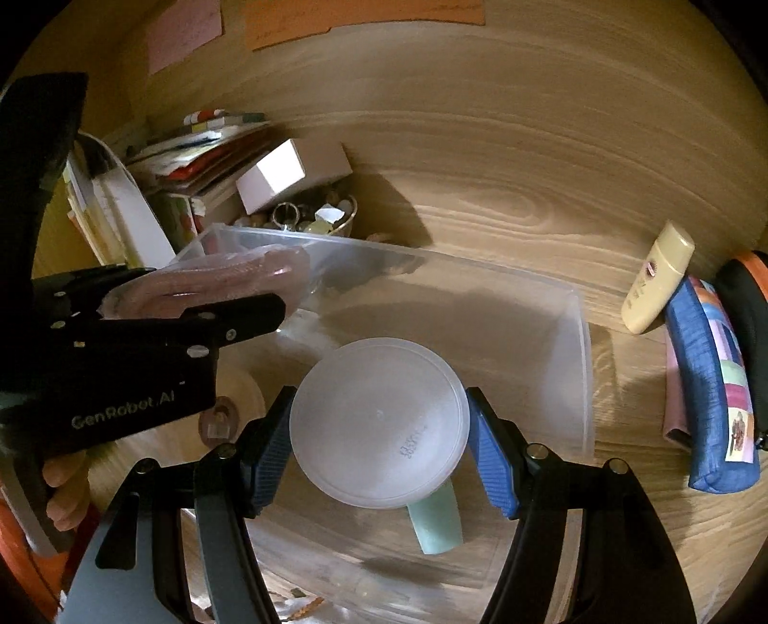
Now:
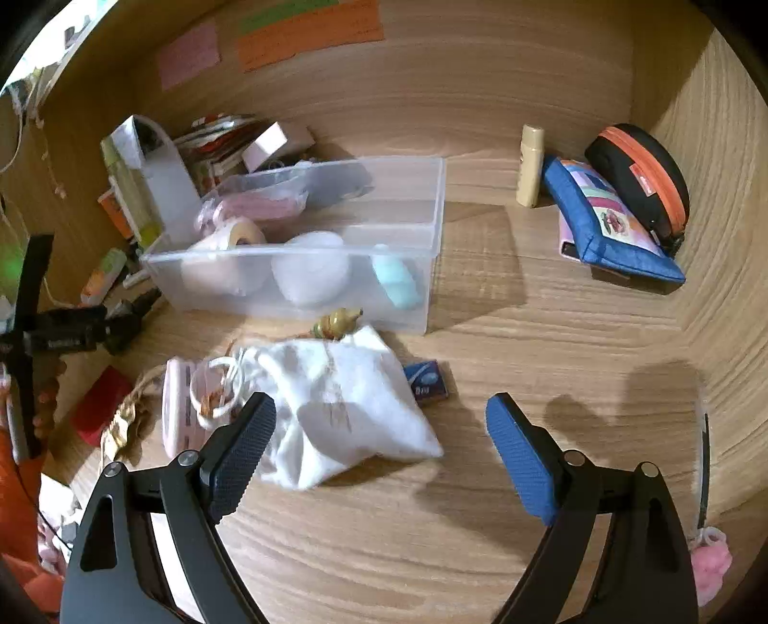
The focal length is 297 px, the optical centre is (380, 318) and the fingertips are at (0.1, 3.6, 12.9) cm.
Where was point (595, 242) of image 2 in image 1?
[715, 473]
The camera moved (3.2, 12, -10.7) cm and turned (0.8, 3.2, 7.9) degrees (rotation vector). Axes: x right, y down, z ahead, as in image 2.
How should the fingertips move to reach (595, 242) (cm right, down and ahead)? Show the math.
Same point in image 1: (715, 473)
Lens distortion: too large to triangulate
Estimated depth: about 17.8 cm
Right of the camera: about 16.6 cm
Down from the camera: about -5.9 cm
Offset = (right, down, depth) - fingertips = (16.6, -5.9, 17.8) - (0.1, 3.6, 12.9) = (16.5, -9.5, 4.9) cm
Between the fingers? no
